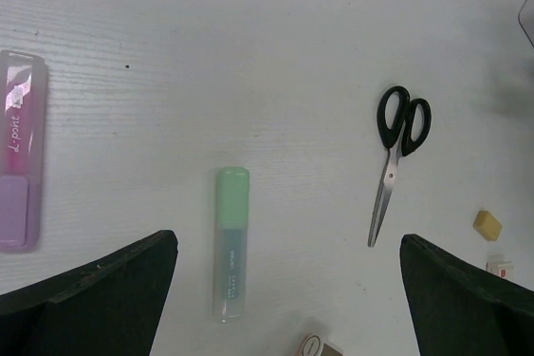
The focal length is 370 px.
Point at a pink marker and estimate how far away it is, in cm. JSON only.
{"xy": [24, 70], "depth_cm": 22.0}
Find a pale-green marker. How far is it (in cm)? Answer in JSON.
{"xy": [232, 178], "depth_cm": 27.3}
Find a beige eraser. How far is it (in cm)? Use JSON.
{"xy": [487, 225], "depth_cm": 42.2}
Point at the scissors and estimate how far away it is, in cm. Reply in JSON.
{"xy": [396, 140], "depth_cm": 35.8}
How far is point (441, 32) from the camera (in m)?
0.39
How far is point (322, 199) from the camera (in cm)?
32.8
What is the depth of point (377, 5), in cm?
35.2
